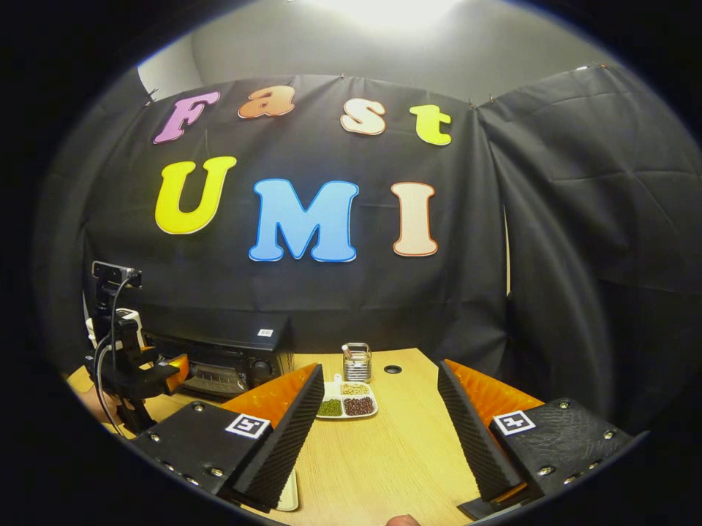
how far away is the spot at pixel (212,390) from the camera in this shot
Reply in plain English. In this image, the depth of the spot at pixel (212,390) is roughly 369 mm.
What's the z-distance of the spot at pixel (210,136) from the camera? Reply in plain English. The spot at pixel (210,136) has a depth from the camera of 693 mm.
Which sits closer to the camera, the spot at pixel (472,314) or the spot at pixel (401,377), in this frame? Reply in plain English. Checking the spot at pixel (472,314) against the spot at pixel (401,377), the one with less depth is the spot at pixel (401,377).
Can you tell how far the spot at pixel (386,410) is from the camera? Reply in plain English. From where the picture was taken, the spot at pixel (386,410) is about 427 mm away.
